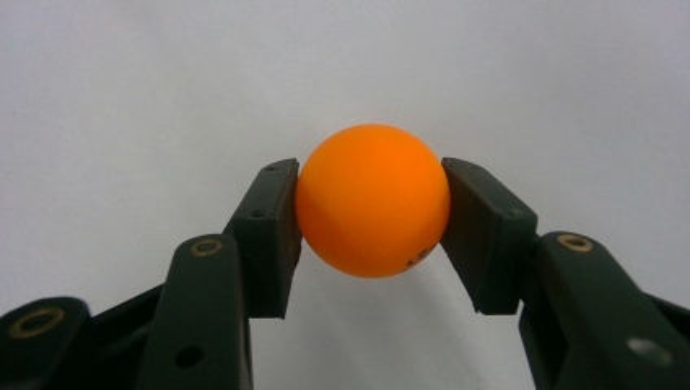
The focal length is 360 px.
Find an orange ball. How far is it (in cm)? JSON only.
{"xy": [371, 195], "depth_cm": 8.7}
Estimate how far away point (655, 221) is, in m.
0.155
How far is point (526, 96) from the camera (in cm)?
16.6
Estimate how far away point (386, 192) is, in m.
0.087
